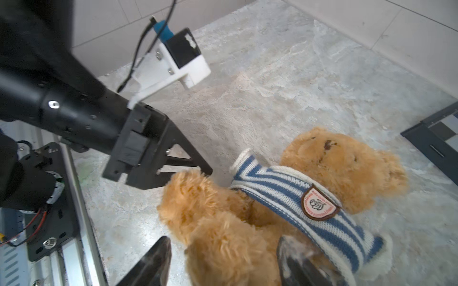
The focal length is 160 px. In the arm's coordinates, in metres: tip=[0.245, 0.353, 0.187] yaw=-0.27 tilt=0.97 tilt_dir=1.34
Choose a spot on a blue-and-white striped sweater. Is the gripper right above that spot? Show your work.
Blue-and-white striped sweater: pixel (358, 252)
Spot straight below the gripper: (226, 247)
Gap right in the picture ≈ 0.122 m
Gap up in the picture ≈ -0.006 m
Picture right, in the arm's axes = (cos(yaw), sin(yaw)) = (cos(-0.27), sin(-0.27)) = (0.964, -0.267)
Picture up, in the arm's axes = (-sin(yaw), cos(yaw)) = (0.267, 0.964)
Move = gap right × picture right + gap up × picture up = 0.122 × (0.964, -0.267) + (-0.006) × (0.267, 0.964) = (0.116, -0.038) m
New position = tip + move = (0.245, 0.353) + (0.116, -0.038) = (0.361, 0.315) m
Length of the move = √(0.116² + (-0.038)²) = 0.122 m
Lined up (within 0.02 m)? 0.122 ≥ 0.02, so no
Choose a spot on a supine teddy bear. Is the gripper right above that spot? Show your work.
Supine teddy bear: pixel (298, 199)
Spot straight below the gripper: (226, 247)
Gap right in the picture ≈ 0.077 m
Gap up in the picture ≈ 0.039 m
Picture right, in the arm's axes = (cos(yaw), sin(yaw)) = (cos(-0.27), sin(-0.27)) = (0.964, -0.267)
Picture up, in the arm's axes = (-sin(yaw), cos(yaw)) = (0.267, 0.964)
Move = gap right × picture right + gap up × picture up = 0.077 × (0.964, -0.267) + 0.039 × (0.267, 0.964) = (0.085, 0.017) m
New position = tip + move = (0.245, 0.353) + (0.085, 0.017) = (0.330, 0.370) m
Length of the move = √(0.085² + 0.017²) = 0.087 m
Lined up (within 0.02 m)? 0.087 ≥ 0.02, so no
